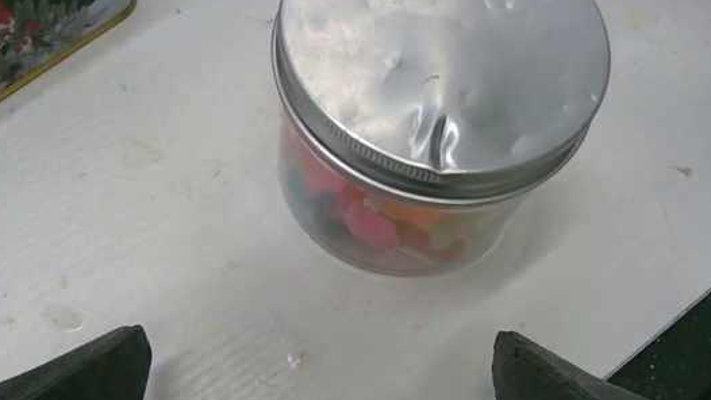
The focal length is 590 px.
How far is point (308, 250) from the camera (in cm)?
18.9
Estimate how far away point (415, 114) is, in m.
0.132
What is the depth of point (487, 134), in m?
0.132
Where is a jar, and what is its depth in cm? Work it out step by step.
Location: (439, 41)
Edges: (283, 108), (596, 108)
Size in pixels = 596 - 283 = 313 px
Actual size ≈ 7.4 cm
Depth = focal length * actual size / size in pixels = 590 * 7.4 / 313 = 13.9 cm
